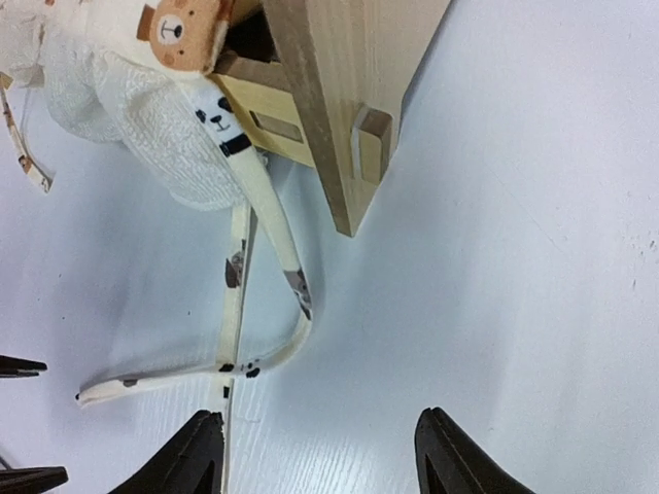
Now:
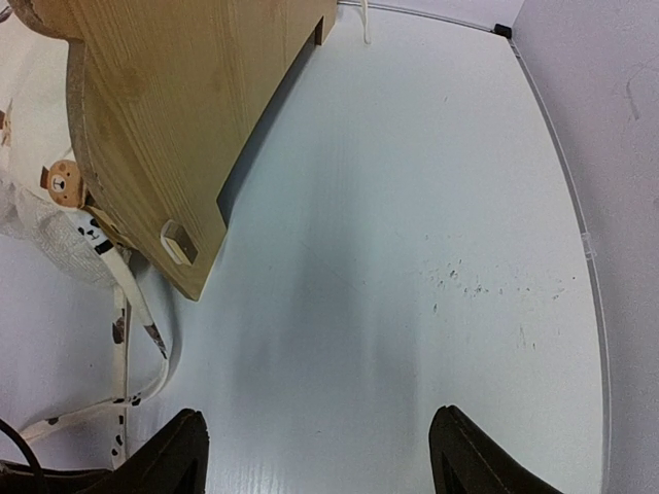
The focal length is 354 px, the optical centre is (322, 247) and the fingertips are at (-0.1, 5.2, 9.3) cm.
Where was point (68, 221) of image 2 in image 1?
[180, 100]
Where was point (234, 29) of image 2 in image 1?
out of view
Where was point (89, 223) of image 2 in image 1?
[215, 104]
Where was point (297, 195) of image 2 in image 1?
[485, 113]
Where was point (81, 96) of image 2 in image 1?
out of view
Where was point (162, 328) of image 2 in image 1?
[307, 276]
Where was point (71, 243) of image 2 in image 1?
[181, 136]
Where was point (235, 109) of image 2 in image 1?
out of view
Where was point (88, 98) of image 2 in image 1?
out of view
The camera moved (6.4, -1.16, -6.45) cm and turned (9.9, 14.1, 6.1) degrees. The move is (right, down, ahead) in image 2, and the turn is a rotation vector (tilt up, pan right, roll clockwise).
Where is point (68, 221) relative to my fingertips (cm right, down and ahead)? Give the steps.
In image 1: (180, 100)
Lens distortion: too large to triangulate
Estimated depth ≈ 16.5 cm
Right of the camera ≈ -14.4 cm
Down from the camera ≈ -1.5 cm
From the fingertips = (right, down, depth) − fingertips = (-14.4, -1.5, 16.5) − (-0.1, 5.2, 9.3) = (-14.3, -6.7, 7.2) cm
Between the fingers? no
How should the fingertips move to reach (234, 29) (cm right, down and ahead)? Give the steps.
In image 1: out of view, so can't triangulate
Estimated depth ≈ 17.7 cm
Right of the camera ≈ -5.2 cm
Down from the camera ≈ -12.9 cm
From the fingertips = (right, down, depth) − fingertips = (-5.2, -12.9, 17.7) − (-0.1, 5.2, 9.3) = (-5.1, -18.1, 8.4) cm
Between the fingers? no
